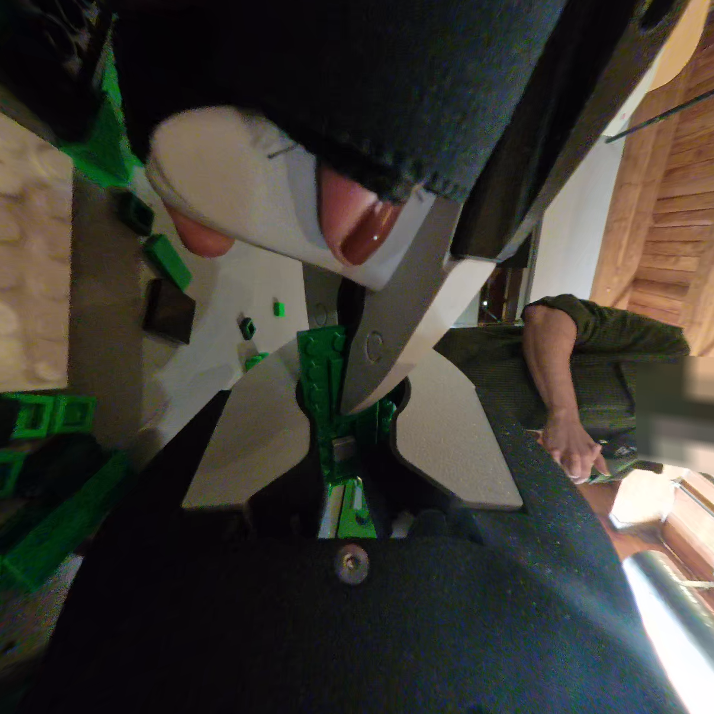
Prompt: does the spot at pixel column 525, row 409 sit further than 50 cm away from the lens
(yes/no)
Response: Yes.

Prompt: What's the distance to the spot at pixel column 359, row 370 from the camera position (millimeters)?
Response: 83 mm.

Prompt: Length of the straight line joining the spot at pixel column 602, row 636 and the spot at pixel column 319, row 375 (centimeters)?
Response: 7.6 cm.

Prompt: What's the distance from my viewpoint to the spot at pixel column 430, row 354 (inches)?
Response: 4.3 in.

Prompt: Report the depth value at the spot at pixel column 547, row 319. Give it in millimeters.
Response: 668 mm.

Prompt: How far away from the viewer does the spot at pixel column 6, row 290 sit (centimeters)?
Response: 5.2 cm.

